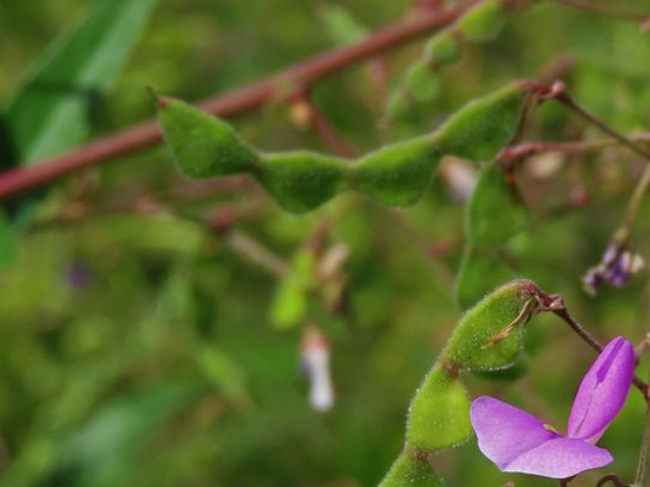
The width across the green seed pod near (x=488, y=235) works out to 4 mm.
The z-distance from the camera to the green leaf near (x=63, y=91) is 209 mm.
The estimated length of the chain of seed pods near (x=336, y=173) is 26 mm.
The distance from the green seed pod near (x=488, y=235) to the chain of seed pods near (x=336, y=173) is 14 mm.
